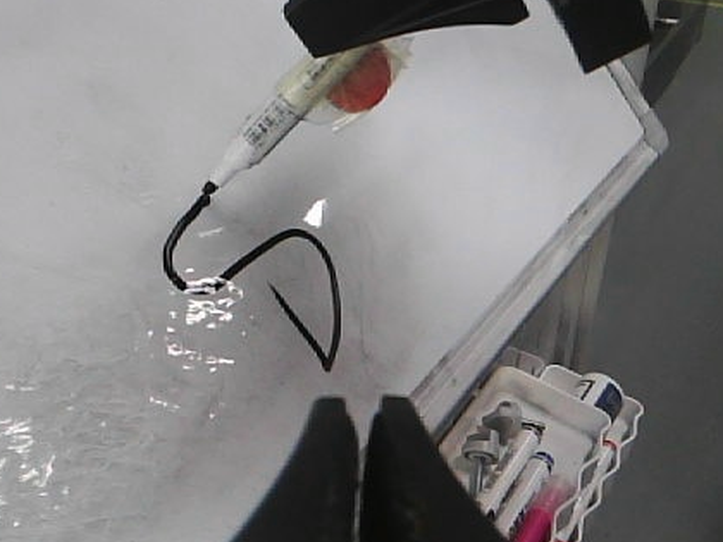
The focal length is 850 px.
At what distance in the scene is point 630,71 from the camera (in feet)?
2.026

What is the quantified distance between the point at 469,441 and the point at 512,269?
0.158 metres

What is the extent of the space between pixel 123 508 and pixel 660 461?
143.3 cm

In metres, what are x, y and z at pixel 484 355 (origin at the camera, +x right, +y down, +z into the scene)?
(0.060, 0.041, 0.414)

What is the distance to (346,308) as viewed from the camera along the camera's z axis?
370mm

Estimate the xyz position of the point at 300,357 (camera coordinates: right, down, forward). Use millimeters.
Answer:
(-25, 35, 345)

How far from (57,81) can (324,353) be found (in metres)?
0.148

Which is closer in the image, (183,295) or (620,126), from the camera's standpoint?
(183,295)

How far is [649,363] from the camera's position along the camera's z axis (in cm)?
172.3

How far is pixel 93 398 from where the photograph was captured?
0.929 ft

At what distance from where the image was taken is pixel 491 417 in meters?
0.585

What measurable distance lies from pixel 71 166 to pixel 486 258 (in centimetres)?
22.5

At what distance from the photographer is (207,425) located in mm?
308

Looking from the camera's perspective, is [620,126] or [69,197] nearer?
[69,197]

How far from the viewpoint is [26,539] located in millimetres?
258

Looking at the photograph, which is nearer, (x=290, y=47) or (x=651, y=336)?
(x=290, y=47)

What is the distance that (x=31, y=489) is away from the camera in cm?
26.3
